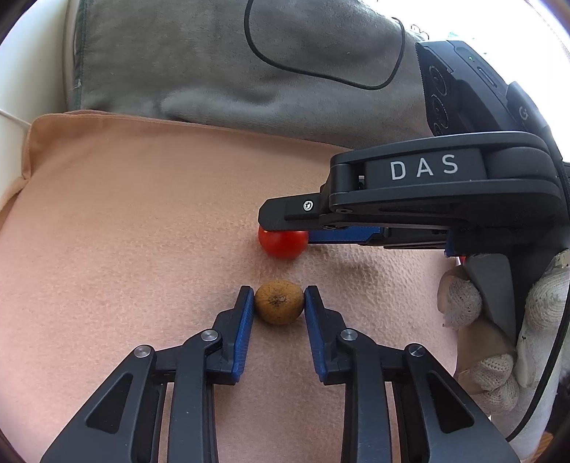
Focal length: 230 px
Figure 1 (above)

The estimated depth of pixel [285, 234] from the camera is 134 millimeters.
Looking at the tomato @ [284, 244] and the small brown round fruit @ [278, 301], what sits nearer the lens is the small brown round fruit.
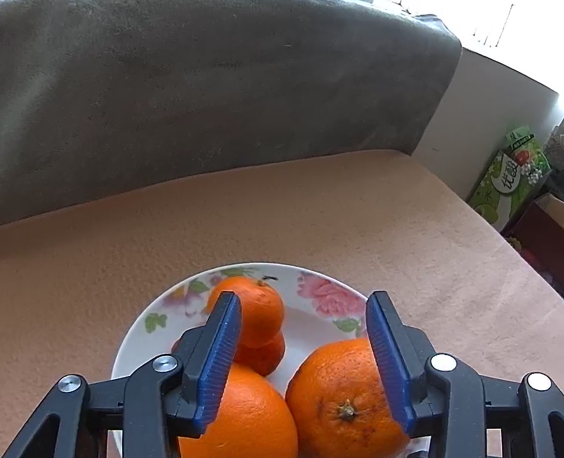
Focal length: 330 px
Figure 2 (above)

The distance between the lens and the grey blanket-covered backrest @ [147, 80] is 204 millimeters.
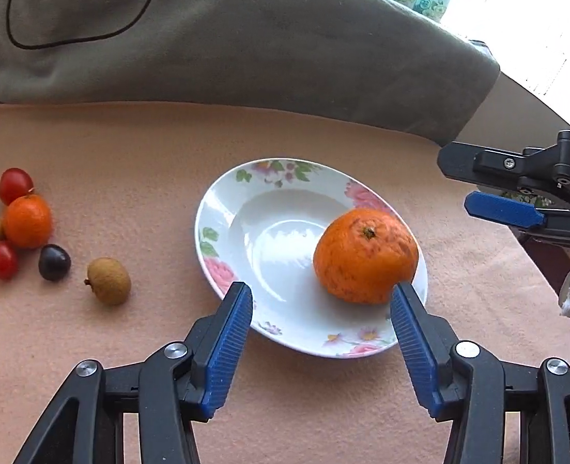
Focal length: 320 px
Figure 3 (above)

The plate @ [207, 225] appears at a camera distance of 213 millimeters.
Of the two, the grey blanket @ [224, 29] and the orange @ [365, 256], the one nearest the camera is the orange.
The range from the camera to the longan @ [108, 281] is 170 millimeters.
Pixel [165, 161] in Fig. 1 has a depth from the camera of 169 millimeters.
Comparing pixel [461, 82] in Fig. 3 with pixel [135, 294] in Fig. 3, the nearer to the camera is pixel [135, 294] in Fig. 3.
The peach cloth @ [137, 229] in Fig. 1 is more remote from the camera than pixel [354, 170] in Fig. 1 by 56 millimeters.
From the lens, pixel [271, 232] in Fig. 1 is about 134 millimeters away.
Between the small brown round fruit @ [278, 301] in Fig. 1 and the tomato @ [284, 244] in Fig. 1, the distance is 37 millimeters.
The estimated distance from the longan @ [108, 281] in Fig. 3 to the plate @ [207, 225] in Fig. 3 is 77 millimeters.
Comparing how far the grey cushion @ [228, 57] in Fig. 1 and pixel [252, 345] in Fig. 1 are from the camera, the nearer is pixel [252, 345] in Fig. 1.
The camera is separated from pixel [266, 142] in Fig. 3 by 338 millimeters.
